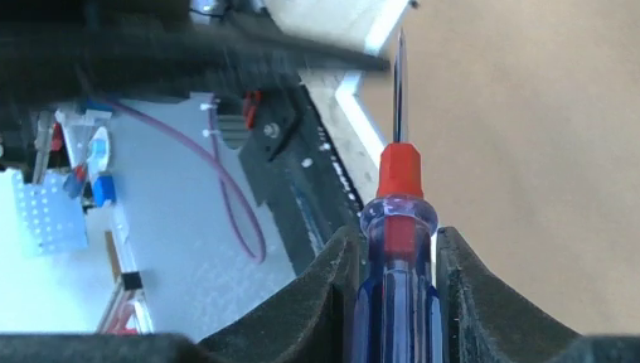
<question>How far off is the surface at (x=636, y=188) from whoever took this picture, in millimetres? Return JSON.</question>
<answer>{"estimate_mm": 238}</answer>
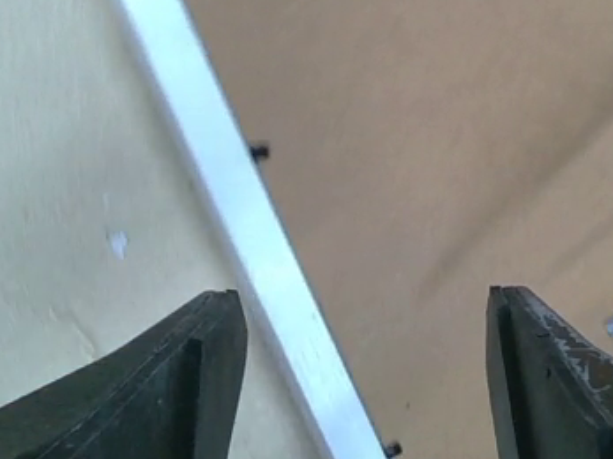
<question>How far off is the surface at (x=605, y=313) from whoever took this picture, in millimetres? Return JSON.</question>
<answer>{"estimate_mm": 278}</answer>
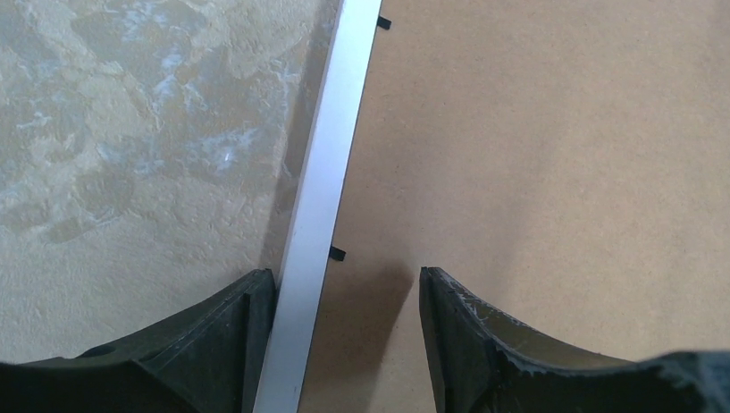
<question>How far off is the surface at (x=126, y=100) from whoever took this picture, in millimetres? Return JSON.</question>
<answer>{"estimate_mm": 138}</answer>
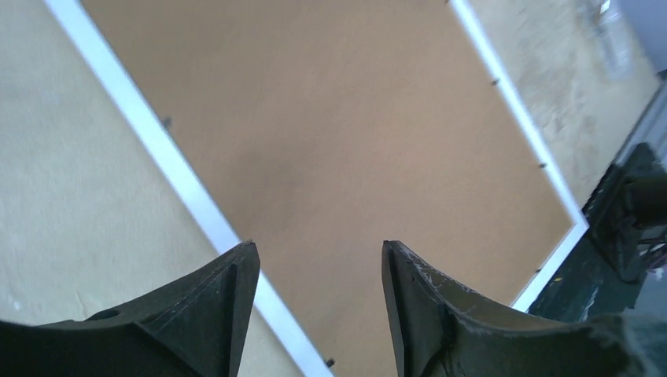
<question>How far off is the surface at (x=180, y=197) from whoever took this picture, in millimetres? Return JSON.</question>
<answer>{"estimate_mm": 223}</answer>
